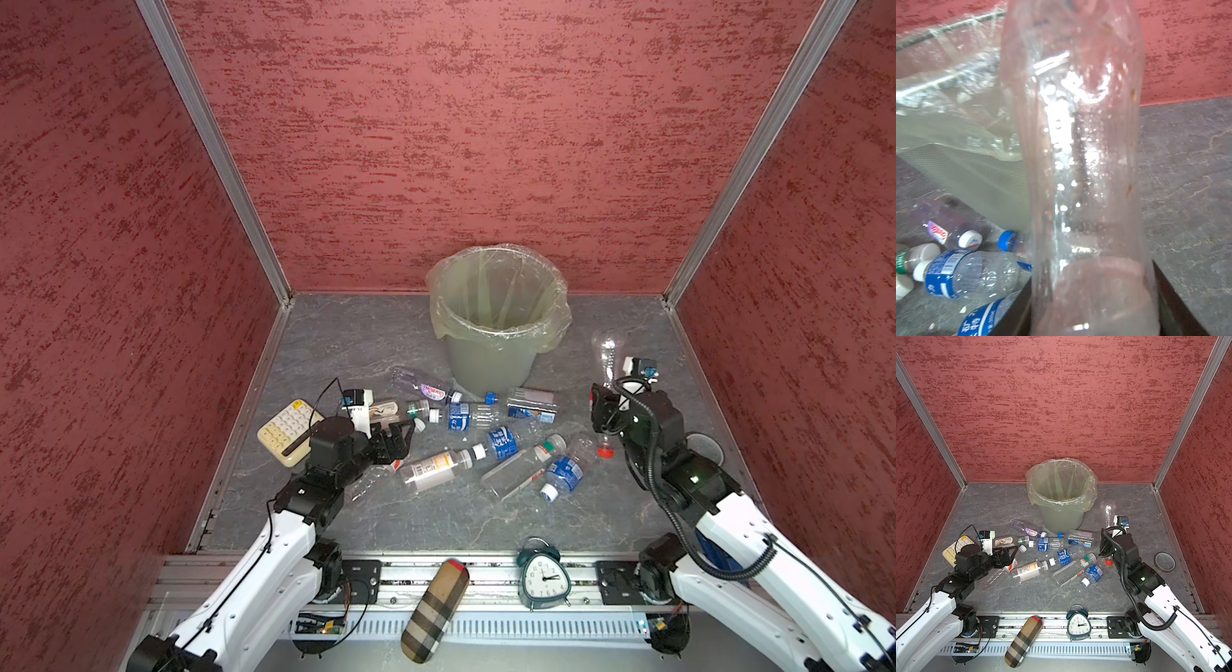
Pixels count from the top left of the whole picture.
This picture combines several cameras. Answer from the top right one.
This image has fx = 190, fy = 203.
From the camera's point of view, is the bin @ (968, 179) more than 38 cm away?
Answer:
no
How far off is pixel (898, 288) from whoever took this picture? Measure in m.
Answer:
0.348 m
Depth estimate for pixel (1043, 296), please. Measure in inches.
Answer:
2.6 in
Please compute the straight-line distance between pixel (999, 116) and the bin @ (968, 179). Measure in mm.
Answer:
117 mm
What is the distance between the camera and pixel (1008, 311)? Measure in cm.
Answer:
6.9 cm
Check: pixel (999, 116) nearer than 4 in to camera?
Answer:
no
